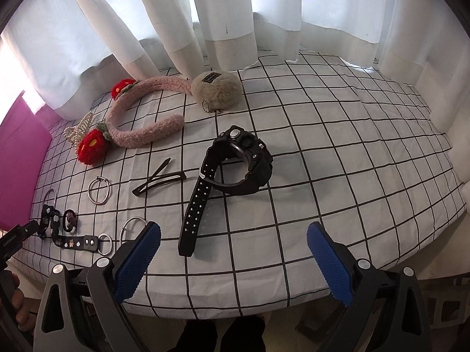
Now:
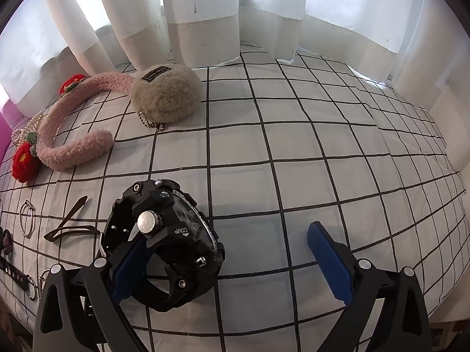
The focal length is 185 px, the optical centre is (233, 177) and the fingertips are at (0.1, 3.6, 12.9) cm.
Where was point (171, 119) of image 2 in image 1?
[225, 106]
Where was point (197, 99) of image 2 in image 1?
[240, 93]
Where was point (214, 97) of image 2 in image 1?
[248, 91]
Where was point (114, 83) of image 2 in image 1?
[168, 84]
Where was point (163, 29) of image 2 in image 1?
[197, 41]
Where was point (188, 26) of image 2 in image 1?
[222, 42]
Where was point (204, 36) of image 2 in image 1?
[234, 49]
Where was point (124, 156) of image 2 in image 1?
[194, 131]
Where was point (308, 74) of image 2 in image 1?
[309, 69]
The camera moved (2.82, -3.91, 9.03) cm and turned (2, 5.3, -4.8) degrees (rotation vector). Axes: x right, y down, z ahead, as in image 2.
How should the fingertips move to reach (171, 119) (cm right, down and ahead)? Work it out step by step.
Same point in image 1: (225, 106)
Lens distortion: too large to triangulate
Estimated depth ~ 14.5 cm
Right of the camera ~ -5.3 cm
Down from the camera ~ -4.9 cm
From the fingertips = (right, down, depth) - fingertips = (-5.3, -4.9, 14.5) - (0.1, 3.6, 12.9) = (-5.4, -8.5, 1.6) cm
Would closing now pinch that exact spot? no
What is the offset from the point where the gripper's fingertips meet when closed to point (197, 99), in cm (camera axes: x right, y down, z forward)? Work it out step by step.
Same point in image 1: (240, 93)
Lens distortion: too large to triangulate
Estimated depth ~ 14.5 cm
Right of the camera ~ -3.1 cm
Down from the camera ~ -6.6 cm
From the fingertips = (right, down, depth) - fingertips = (-3.1, -6.6, 14.5) - (0.1, 3.6, 12.9) = (-3.2, -10.2, 1.6) cm
Would closing now pinch that exact spot? no
